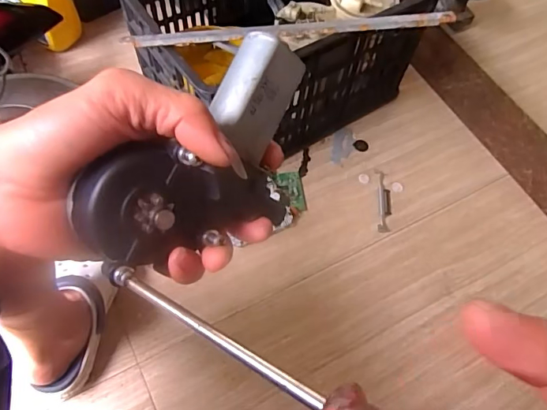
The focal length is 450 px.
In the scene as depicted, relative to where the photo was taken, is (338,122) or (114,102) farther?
(338,122)

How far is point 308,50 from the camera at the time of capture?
65.8cm

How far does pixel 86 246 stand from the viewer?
0.695 ft

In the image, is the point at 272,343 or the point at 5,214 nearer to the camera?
the point at 5,214

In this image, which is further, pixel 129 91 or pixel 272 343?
pixel 272 343

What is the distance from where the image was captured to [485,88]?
101.2 centimetres

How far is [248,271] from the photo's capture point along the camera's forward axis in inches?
30.38

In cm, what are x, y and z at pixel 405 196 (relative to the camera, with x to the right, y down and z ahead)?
(25.4, -1.6, 85.9)

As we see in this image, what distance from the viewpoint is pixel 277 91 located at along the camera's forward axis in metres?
0.235

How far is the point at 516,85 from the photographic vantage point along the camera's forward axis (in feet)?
3.322

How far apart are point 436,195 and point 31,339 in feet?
2.328

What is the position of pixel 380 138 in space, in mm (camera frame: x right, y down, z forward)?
(224, -139, 931)

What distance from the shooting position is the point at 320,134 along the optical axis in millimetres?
932

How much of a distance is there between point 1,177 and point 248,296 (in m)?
0.592

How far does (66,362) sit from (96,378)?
0.072m

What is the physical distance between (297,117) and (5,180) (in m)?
0.653

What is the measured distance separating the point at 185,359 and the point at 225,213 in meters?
0.543

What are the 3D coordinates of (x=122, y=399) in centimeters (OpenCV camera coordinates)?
(-23.1, 29.8, 68.4)

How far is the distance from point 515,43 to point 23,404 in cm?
126.1

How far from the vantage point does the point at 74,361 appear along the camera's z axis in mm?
650

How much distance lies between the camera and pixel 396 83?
96.8 cm

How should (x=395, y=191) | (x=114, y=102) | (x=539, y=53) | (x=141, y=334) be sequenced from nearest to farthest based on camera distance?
1. (x=114, y=102)
2. (x=141, y=334)
3. (x=395, y=191)
4. (x=539, y=53)

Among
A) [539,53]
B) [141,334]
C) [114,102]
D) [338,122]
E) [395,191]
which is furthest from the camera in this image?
[539,53]
